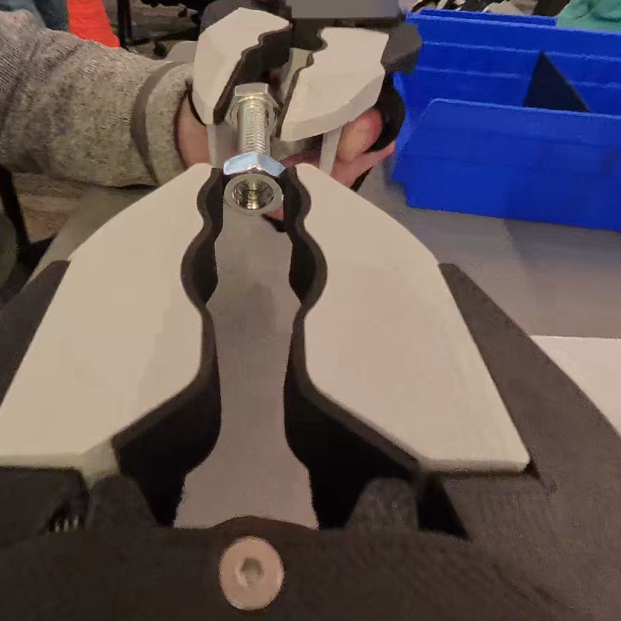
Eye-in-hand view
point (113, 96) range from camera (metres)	0.350
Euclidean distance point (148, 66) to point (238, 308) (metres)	0.195
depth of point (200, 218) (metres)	0.102
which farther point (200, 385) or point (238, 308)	point (238, 308)
